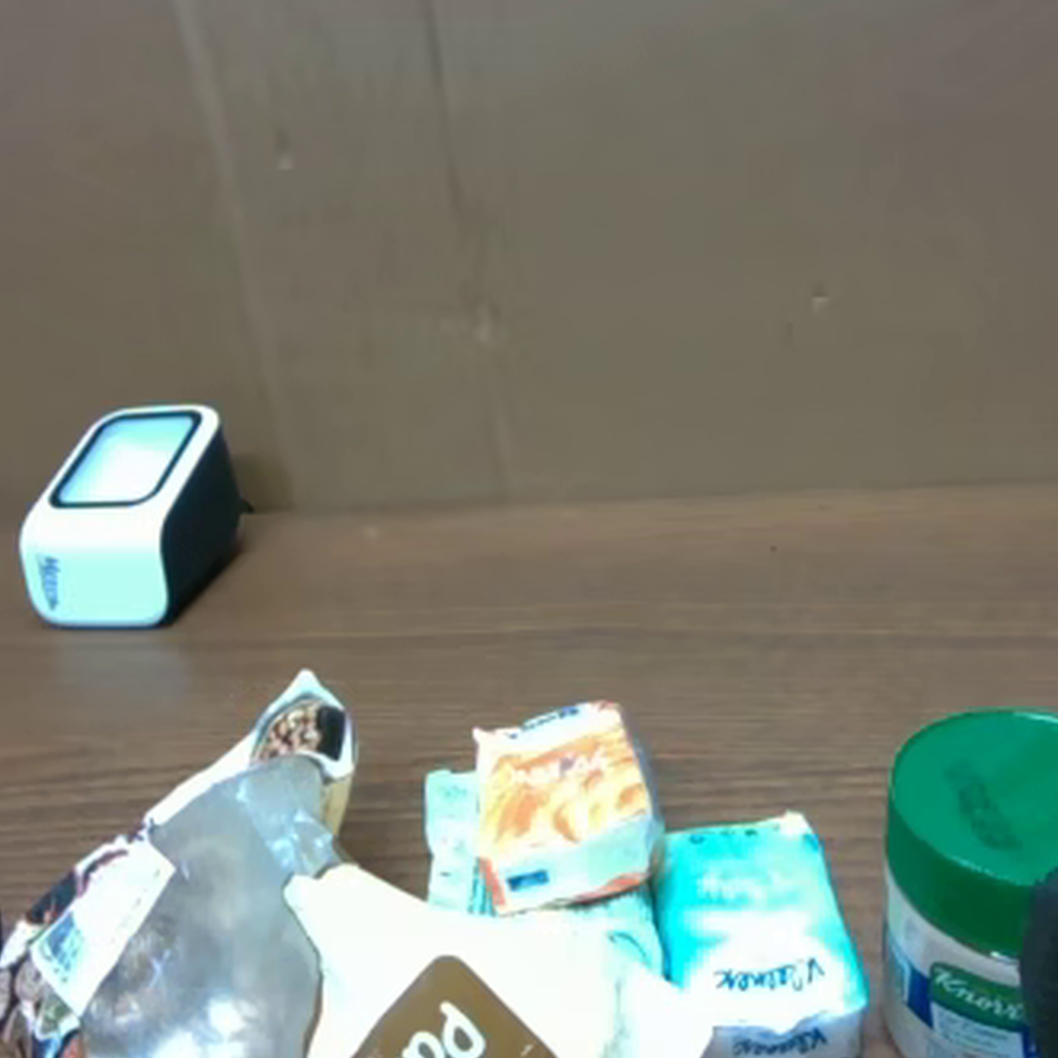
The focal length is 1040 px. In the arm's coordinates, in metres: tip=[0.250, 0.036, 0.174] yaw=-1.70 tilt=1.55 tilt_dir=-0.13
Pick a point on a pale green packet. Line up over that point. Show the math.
Pale green packet: at (618, 912)
Where the gripper would land: below the image
Offset right in the image: about 0.006 m
Offset up in the image: about 0.147 m
Image right, in the arm's axes = (cos(yaw), sin(yaw)) = (cos(-1.70), sin(-1.70)) = (-0.129, -0.992)
Image up, in the arm's axes = (-sin(yaw), cos(yaw)) = (0.992, -0.129)
Move = offset right * image right + offset up * image up = 0.006 * (-0.129, -0.992) + 0.147 * (0.992, -0.129) = (0.145, -0.025) m
New position = tip + move = (0.250, 0.036) + (0.145, -0.025) = (0.395, 0.011) m
Length of the move = sqrt(0.145^2 + (-0.025)^2) = 0.147 m
Lined up before the move (within 0.02 m)? 0.147 >= 0.02, so no
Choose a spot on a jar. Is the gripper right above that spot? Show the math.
Jar: at (1030, 794)
Where the gripper would land: below the image
Offset right in the image: about 0.106 m
Offset up in the image: about 0.123 m
Image right, in the arm's axes = (cos(yaw), sin(yaw)) = (cos(-1.70), sin(-1.70)) = (-0.129, -0.992)
Image up, in the arm's axes = (-sin(yaw), cos(yaw)) = (0.992, -0.129)
Move = offset right * image right + offset up * image up = 0.106 * (-0.129, -0.992) + 0.123 * (0.992, -0.129) = (0.108, -0.121) m
New position = tip + move = (0.250, 0.036) + (0.108, -0.121) = (0.358, -0.085) m
Length of the move = sqrt(0.108^2 + (-0.121)^2) = 0.162 m
Lined up (within 0.02 m)? 0.162 >= 0.02, so no
